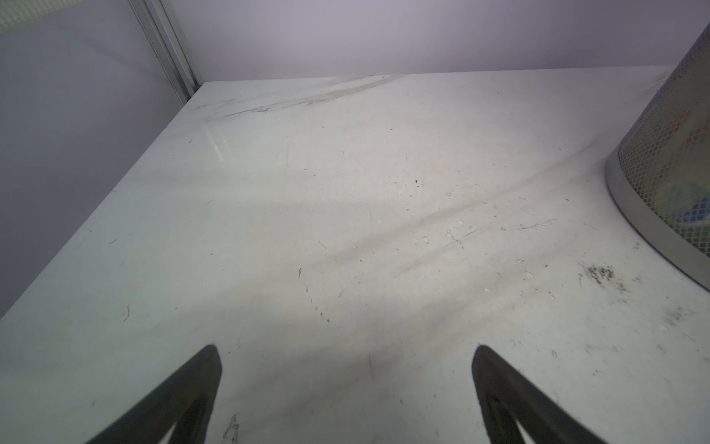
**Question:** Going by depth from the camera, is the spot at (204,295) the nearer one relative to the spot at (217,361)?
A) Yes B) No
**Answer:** B) No

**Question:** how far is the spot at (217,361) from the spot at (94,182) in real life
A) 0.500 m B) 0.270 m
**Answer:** B) 0.270 m

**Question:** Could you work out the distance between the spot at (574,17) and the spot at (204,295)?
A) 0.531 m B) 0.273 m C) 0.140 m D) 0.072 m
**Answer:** A) 0.531 m

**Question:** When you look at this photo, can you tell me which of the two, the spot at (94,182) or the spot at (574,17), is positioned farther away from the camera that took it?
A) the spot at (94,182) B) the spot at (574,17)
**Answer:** B) the spot at (574,17)

